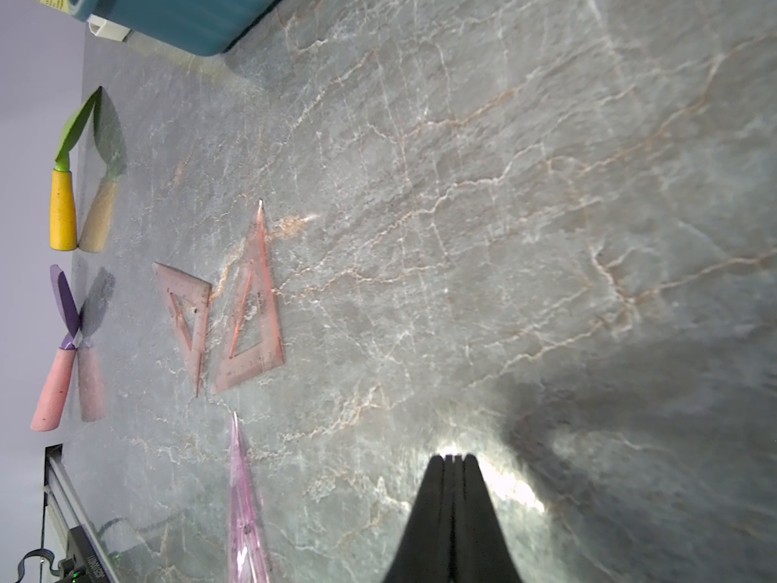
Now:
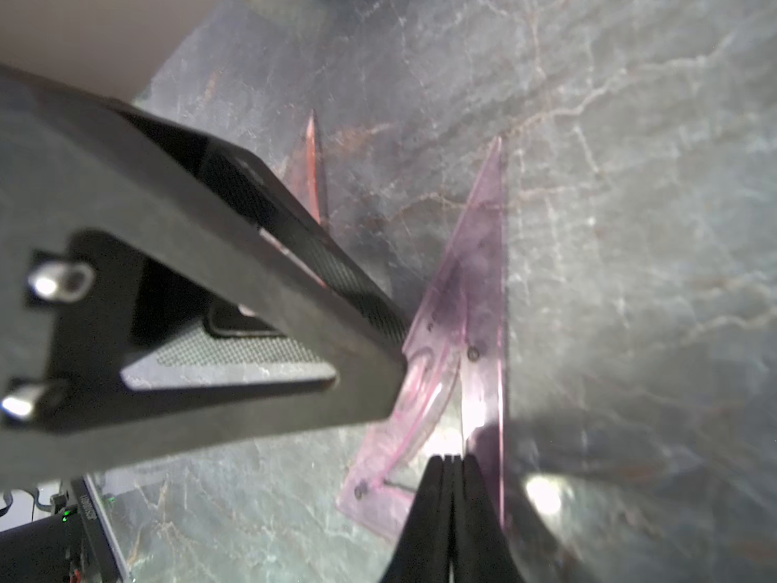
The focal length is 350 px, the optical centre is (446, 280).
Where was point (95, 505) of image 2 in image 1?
[102, 564]
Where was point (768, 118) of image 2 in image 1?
[531, 221]
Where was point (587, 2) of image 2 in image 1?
[431, 134]
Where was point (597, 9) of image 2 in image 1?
[437, 140]
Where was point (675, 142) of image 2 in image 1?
[486, 235]
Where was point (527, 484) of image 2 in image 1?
hidden
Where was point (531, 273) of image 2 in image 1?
[415, 329]
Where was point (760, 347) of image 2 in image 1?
[539, 373]
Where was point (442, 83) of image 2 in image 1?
[348, 185]
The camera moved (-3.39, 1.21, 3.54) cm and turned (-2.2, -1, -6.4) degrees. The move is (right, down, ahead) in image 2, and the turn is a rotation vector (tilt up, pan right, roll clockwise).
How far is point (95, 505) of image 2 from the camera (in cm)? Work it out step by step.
In image 1: (102, 564)
Lens distortion: small, but non-square pixels can throw off triangulation
Estimated depth: about 33.0 cm
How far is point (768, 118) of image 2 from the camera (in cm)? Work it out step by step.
In image 1: (531, 221)
Lens distortion: small, but non-square pixels can throw off triangulation
Estimated depth: about 6.8 cm
